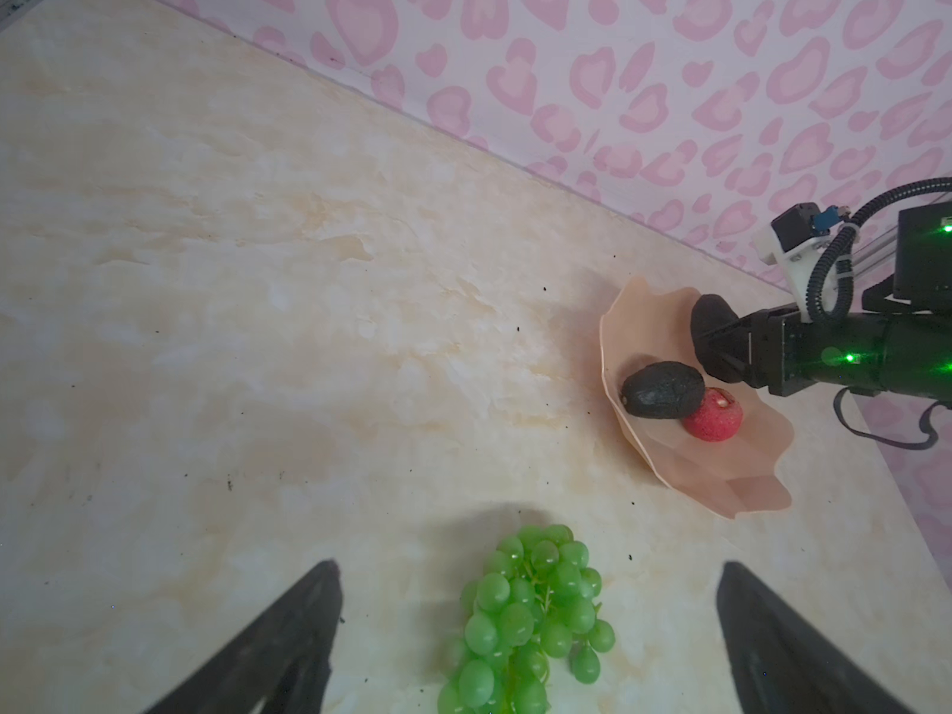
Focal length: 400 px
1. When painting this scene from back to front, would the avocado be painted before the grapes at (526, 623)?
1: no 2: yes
2
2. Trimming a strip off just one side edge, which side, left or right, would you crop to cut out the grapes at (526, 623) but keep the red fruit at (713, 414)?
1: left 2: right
1
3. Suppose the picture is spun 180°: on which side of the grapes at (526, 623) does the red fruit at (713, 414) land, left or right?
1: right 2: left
2
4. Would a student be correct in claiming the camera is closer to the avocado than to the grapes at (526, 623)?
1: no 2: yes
1
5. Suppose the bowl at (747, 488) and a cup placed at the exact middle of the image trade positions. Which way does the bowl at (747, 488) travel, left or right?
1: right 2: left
2
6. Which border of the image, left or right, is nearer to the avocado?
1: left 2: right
2
